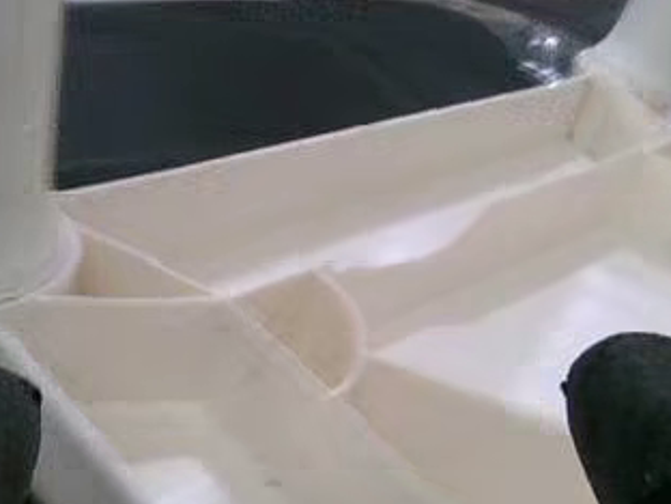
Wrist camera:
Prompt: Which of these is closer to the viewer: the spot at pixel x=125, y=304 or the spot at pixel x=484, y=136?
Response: Pretty sure it's the spot at pixel x=125, y=304.

